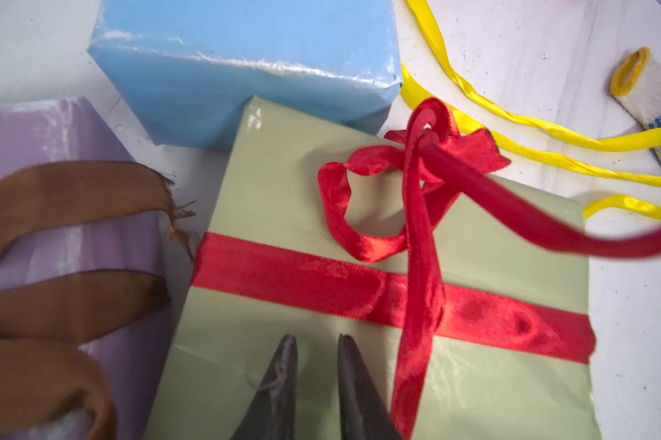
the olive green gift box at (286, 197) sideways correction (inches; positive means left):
+0.6
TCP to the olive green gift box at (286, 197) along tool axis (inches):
1.5
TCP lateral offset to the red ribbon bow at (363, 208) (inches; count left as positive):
-0.7
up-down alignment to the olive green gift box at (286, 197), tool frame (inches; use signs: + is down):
-1.5
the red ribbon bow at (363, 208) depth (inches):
4.5
